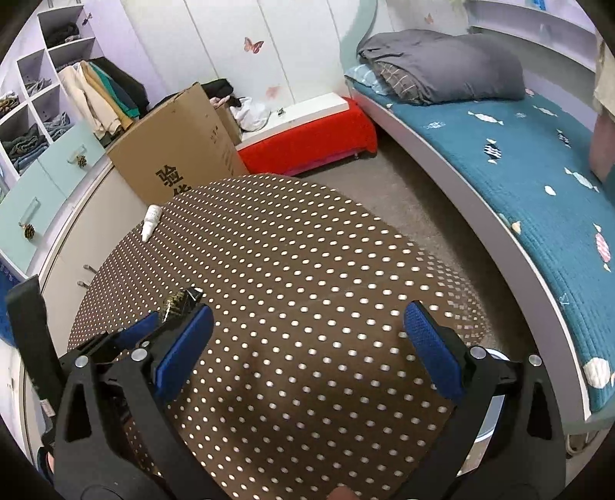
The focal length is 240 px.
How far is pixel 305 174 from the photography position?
150.7 cm

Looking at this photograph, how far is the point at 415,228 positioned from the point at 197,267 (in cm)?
99.5

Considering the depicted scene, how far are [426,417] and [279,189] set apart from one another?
0.26m

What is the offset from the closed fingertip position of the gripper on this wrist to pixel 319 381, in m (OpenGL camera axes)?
(0.006, -0.056, -0.003)

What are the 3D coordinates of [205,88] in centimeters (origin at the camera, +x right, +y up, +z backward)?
(-59.3, 85.4, -107.4)

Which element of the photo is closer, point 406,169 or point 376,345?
point 376,345

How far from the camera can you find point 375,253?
0.18 m

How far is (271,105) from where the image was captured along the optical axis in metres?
1.41

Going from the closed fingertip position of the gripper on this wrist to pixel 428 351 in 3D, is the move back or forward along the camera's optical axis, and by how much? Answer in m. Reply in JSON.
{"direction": "back", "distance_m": 0.045}

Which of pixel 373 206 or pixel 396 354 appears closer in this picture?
pixel 396 354

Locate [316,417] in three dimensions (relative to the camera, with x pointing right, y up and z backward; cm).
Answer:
(0.5, -11.3, -11.7)

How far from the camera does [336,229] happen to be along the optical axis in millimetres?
207

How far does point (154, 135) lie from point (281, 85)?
3.053ft

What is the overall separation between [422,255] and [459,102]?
114.5 centimetres

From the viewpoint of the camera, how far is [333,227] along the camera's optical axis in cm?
20.9

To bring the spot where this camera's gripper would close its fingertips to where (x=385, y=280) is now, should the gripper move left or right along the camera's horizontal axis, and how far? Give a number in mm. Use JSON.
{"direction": "right", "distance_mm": 54}

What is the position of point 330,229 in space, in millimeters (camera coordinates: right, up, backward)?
(19, 6, -209)

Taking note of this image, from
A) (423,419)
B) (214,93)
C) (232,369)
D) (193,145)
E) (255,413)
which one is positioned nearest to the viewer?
(423,419)

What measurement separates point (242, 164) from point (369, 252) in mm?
1208

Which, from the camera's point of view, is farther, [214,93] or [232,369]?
[214,93]

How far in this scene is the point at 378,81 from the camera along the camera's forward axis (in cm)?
106.9

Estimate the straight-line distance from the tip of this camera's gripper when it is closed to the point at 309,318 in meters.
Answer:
0.04

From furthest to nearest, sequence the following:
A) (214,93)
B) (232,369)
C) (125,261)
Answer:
(214,93)
(125,261)
(232,369)

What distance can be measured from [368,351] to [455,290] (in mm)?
90

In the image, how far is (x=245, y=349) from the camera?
161 mm

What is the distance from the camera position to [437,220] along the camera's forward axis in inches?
39.26

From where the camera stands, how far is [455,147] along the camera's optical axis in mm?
650
